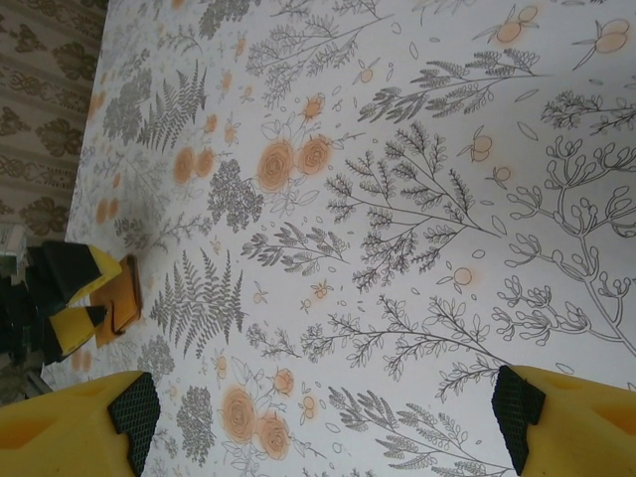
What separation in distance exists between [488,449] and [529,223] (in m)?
0.108

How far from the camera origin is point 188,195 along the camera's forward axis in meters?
0.392

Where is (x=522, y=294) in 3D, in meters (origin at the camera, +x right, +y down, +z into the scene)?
(0.094, 0.026, 0.179)

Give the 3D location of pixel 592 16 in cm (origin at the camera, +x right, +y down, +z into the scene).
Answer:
(12.5, -10.2, 17.6)

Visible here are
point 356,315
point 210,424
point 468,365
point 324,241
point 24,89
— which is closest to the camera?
point 468,365

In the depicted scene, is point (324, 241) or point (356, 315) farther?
point (324, 241)

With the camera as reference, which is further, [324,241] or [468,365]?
[324,241]

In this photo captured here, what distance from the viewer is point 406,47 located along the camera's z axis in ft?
0.794

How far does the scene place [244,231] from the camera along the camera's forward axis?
1.059ft

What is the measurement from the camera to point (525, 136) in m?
0.188

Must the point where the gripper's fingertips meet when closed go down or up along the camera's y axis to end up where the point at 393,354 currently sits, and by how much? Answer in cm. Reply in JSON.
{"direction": "down", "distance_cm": 3.0}

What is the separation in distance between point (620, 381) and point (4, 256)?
0.476m

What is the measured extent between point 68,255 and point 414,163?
31.9 cm

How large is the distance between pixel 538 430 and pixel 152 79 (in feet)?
1.797

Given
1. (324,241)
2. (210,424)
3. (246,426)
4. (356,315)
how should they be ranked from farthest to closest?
(210,424) > (246,426) > (324,241) > (356,315)

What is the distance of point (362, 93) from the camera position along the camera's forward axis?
0.260 m

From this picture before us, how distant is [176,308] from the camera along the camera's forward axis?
1.237 feet

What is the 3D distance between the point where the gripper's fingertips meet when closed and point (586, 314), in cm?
13.0

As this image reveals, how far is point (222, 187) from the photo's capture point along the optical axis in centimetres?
35.4

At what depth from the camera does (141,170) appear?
475 millimetres

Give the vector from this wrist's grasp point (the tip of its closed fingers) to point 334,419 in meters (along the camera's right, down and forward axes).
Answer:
(0.007, 0.076, 0.145)

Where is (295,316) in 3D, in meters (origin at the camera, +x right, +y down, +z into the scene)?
(-0.018, 0.055, 0.271)

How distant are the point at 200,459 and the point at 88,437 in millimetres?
297

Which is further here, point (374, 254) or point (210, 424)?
point (210, 424)

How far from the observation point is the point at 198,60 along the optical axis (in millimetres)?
420

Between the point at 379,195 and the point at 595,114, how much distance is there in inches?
4.50

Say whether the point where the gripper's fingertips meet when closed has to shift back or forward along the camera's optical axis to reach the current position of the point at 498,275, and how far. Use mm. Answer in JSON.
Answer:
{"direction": "forward", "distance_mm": 94}
